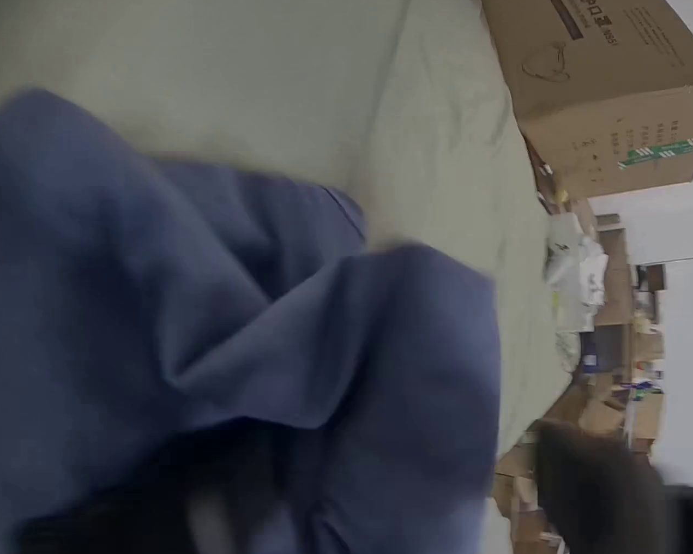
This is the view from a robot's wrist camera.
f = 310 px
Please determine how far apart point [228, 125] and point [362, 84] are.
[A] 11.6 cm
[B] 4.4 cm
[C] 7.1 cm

A

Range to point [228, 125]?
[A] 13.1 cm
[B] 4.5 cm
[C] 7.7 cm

A

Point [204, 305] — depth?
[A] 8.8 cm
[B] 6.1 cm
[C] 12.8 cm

A

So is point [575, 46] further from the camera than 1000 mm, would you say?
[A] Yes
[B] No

B

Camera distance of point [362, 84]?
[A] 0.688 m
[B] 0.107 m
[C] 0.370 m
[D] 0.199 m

D

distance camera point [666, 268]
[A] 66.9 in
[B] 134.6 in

A

